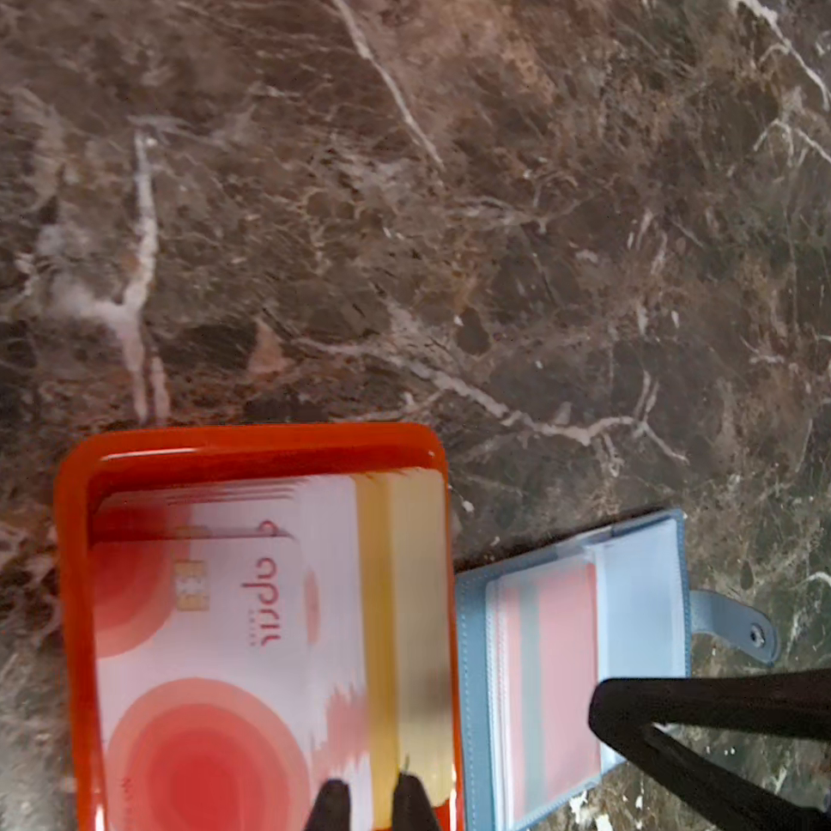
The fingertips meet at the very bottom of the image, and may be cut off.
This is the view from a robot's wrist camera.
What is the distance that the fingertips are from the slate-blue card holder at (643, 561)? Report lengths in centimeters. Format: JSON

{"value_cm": 22.0}

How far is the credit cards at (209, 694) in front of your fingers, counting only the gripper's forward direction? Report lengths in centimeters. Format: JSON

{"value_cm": 4.0}

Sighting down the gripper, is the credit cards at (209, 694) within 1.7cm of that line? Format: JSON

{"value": false}

